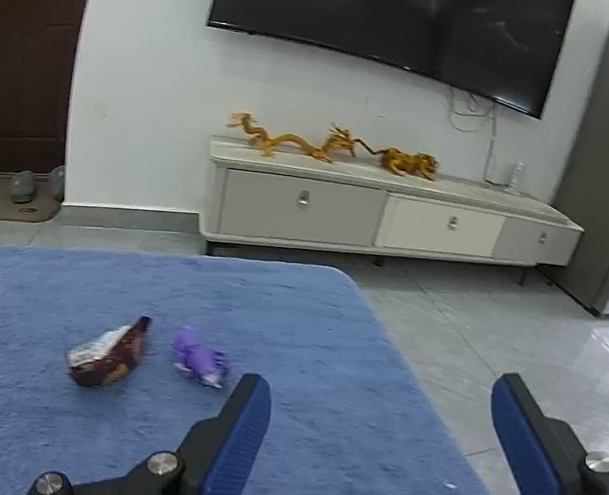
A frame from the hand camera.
I need to know which of the brown snack wrapper at (109, 351) and the TV cabinet at (387, 219) is farther from the camera.
=> TV cabinet
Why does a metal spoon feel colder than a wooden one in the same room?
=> Metal conducts heat away from your hand faster than wood does.
closest to cam between the crumpled purple wrapper at (198, 357) and the blue-covered table at (47, 457)?
=> blue-covered table
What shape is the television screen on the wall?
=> It is a wide rectangle.
Are the camera and the spot at (565, 413) separated by more than 1.8 meters?
=> no
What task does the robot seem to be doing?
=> It seems to be tidying up small pieces of litter from a blue surface.
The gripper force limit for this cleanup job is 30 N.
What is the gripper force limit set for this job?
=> 30 N
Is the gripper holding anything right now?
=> No, its fingers are open and nothing is between them.
